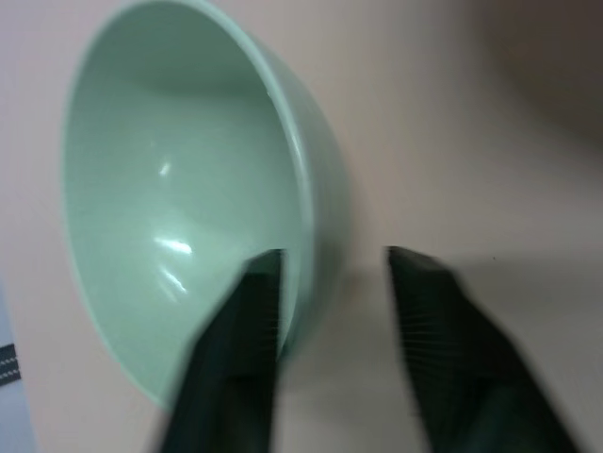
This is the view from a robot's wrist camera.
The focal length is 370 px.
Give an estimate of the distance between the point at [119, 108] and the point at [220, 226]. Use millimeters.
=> roughly 63 mm
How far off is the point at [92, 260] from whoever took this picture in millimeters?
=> Estimated at 164 mm.
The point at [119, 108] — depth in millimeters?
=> 146 mm or so.
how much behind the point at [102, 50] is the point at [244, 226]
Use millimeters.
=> Around 41 mm, I think.
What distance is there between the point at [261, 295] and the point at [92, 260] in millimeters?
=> Roughly 122 mm in a straight line.
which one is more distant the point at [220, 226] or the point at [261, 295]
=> The point at [220, 226] is further away.
